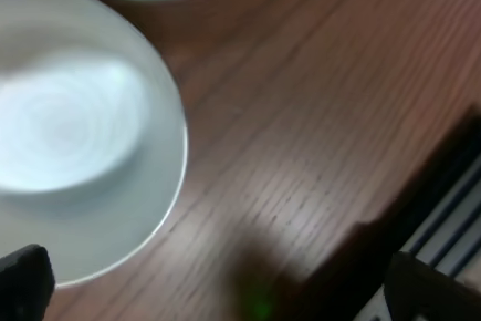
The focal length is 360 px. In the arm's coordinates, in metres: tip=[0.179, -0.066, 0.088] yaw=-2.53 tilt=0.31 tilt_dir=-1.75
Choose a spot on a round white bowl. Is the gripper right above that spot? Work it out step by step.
Round white bowl: pixel (29, 126)
Spot straight below the gripper: (180, 196)
Error right in the picture ≈ -0.069 m
Error up in the picture ≈ 0.027 m
Picture right, in the arm's axes = (cos(yaw), sin(yaw)) = (cos(-2.53), sin(-2.53)) = (-0.819, -0.574)
Picture up, in the arm's axes = (-sin(yaw), cos(yaw)) = (0.574, -0.819)
Move = error right * picture right + error up * picture up = -0.069 * (-0.819, -0.574) + 0.027 * (0.574, -0.819) = (0.072, 0.017) m
New position = tip + move = (0.179, -0.066) + (0.072, 0.017) = (0.251, -0.049) m
Length of the move = sqrt(0.072^2 + 0.017^2) = 0.074 m
Lined up (within 0.02 m)? 0.074 >= 0.02, so no
